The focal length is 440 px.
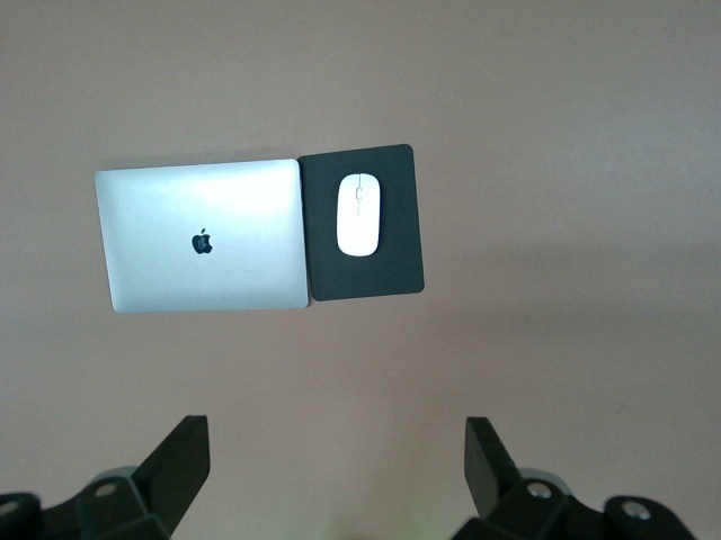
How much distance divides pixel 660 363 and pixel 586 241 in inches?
8.29

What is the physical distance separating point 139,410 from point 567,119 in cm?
76.4

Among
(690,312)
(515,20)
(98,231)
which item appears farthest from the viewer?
(98,231)

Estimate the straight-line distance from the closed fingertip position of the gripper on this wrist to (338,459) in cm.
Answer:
56.1

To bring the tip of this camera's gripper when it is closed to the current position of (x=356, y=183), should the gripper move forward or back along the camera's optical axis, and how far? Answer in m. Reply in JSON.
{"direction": "forward", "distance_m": 0.431}

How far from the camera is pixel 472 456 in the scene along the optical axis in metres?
0.143

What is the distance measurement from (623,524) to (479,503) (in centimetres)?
4.7

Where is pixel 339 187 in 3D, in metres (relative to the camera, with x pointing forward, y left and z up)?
(0.601, 0.034, 0.121)

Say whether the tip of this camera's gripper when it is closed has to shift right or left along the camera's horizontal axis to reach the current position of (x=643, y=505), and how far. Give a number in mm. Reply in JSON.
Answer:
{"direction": "right", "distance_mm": 72}

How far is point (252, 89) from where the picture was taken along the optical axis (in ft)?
1.965

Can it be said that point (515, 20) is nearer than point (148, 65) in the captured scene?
Yes

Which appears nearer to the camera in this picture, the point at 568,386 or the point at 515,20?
the point at 515,20

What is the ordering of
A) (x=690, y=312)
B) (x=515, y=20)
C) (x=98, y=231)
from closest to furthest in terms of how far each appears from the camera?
(x=515, y=20) → (x=690, y=312) → (x=98, y=231)

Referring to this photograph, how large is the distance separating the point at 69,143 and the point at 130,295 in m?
0.236

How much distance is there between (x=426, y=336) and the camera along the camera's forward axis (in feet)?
2.088

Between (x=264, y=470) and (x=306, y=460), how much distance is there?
0.073 meters

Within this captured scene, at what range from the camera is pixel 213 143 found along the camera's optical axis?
2.015 feet

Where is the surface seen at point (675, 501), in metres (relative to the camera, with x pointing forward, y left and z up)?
(0.649, -0.466, -0.339)

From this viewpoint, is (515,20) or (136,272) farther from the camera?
(136,272)

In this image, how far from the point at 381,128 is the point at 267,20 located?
0.210 metres

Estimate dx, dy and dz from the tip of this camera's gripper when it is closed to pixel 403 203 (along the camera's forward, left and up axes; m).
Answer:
(0.445, -0.066, 0.162)

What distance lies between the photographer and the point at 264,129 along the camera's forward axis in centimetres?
60.6

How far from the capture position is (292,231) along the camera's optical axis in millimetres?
616

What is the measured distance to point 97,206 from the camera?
0.640 m

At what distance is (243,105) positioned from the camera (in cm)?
60.3

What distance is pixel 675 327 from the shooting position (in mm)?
609

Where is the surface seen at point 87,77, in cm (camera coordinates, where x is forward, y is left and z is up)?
(61.2, 39.2, 28.0)
